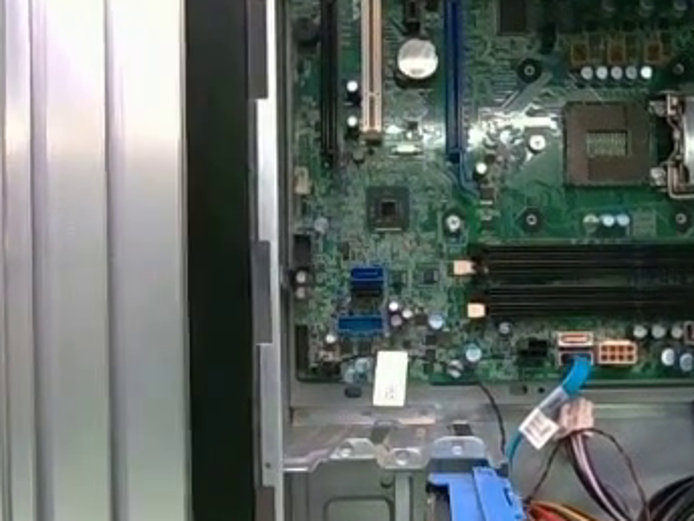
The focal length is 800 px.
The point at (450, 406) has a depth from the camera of 0.40 m.
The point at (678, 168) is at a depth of 0.39 m.
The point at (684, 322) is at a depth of 0.38 m.
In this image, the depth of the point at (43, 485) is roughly 0.43 m.
